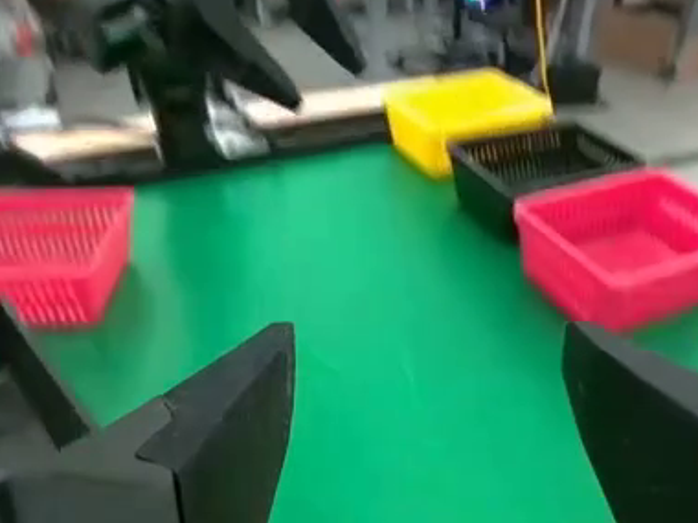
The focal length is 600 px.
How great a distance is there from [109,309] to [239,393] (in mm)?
403

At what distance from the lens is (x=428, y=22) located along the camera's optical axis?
3749 millimetres

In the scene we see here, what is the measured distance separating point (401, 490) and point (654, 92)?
328.4 centimetres

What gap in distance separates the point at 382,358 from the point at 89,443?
343 mm

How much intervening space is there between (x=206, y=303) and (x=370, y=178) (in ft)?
0.77

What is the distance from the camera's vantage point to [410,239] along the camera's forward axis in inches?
20.31

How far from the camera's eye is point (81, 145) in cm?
64.6

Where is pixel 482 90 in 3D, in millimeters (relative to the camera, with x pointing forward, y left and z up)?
(644, -147, 188)

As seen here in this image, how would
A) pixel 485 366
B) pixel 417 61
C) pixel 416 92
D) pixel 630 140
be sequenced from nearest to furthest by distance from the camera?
pixel 485 366
pixel 416 92
pixel 630 140
pixel 417 61

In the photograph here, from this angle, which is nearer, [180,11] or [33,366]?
[180,11]

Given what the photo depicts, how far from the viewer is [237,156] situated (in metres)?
0.62

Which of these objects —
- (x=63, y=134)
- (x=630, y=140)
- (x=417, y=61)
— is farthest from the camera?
(x=417, y=61)

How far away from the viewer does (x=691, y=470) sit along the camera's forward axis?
6.9 cm

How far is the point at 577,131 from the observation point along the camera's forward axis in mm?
579

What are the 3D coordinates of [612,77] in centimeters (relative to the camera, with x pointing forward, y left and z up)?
(320.4, -146.4, 101.9)

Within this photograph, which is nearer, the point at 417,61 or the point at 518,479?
the point at 518,479

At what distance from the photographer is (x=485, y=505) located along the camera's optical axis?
312 millimetres

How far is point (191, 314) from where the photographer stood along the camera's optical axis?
439 millimetres

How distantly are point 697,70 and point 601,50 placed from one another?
53.6cm

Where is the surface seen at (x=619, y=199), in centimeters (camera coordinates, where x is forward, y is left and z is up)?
(48.3, -22.5, 5.2)

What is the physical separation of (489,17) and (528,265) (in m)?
3.60

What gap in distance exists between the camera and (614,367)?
3.39 inches

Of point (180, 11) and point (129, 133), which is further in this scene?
point (129, 133)
